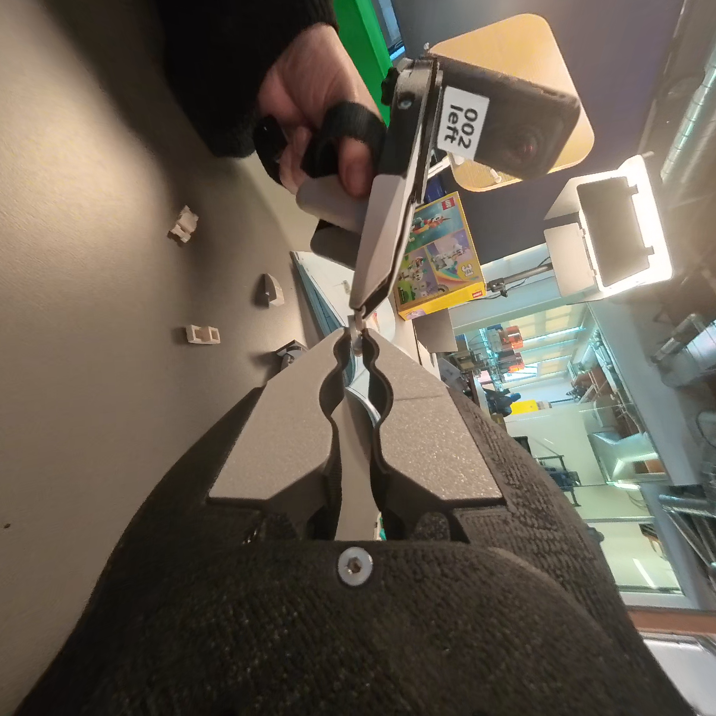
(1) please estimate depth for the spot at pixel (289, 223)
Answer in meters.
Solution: 0.262 meters.
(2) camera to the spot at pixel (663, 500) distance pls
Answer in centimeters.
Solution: 408.4 centimeters.
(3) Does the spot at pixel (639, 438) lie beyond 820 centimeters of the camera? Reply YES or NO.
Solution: NO.
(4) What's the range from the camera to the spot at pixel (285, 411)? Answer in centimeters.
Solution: 8.7 centimeters.
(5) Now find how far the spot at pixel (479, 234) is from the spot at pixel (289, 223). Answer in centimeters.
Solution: 215.9 centimeters.
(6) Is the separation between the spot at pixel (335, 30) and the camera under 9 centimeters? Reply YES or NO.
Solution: NO.
